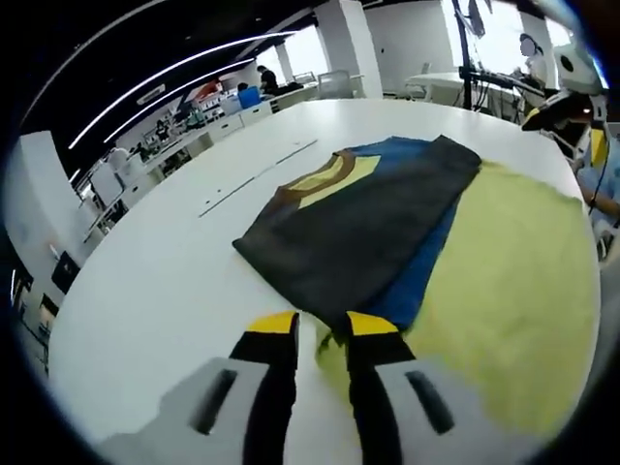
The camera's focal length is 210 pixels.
> From the camera's viewpoint, is the thin white strip near [257, 178] closer in than the folded garment near [358, 223]? True or false?
false
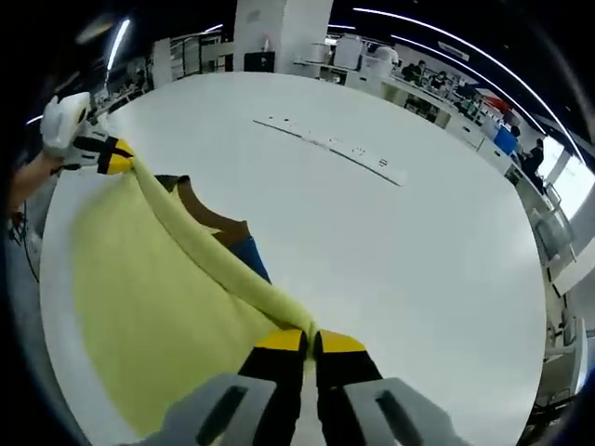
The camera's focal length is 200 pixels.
> From the camera's viewpoint, is the table near [400, 251] closer in than the garment near [149, 307]? True or false?
false
